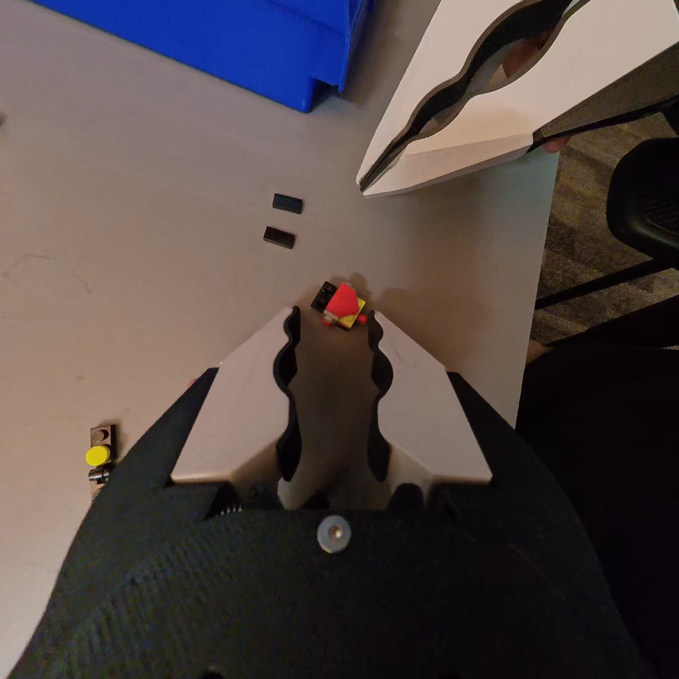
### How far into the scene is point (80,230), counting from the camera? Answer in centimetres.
14.1 cm

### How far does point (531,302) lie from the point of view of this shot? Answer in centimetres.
18.4 cm

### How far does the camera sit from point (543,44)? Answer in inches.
4.7 in

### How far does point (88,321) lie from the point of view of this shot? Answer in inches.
5.4 in

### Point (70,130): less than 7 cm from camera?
no

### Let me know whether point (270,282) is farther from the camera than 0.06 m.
yes

